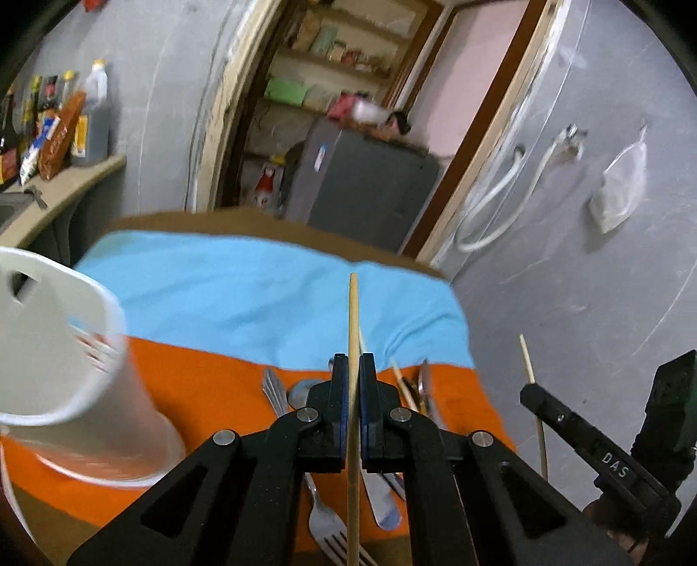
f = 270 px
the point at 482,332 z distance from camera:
0.76 meters
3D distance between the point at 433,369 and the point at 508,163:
0.71 meters
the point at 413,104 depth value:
1.36 meters
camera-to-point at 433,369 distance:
0.28 meters
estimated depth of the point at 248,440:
0.07 meters
